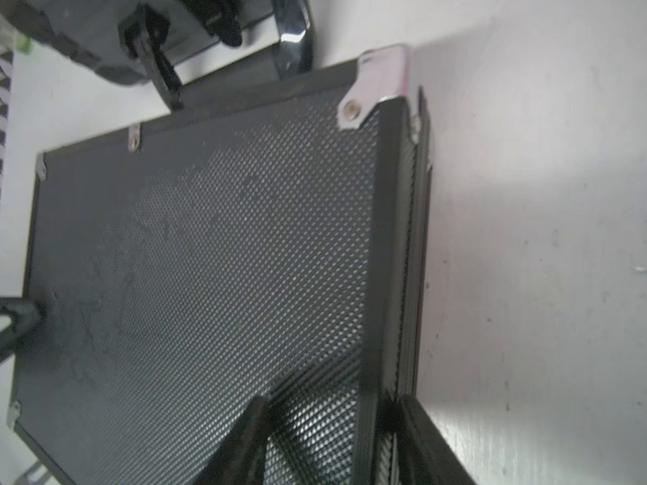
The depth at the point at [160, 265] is twelve centimetres.
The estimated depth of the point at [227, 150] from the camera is eleven centimetres.
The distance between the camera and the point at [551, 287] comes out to twelve centimetres.
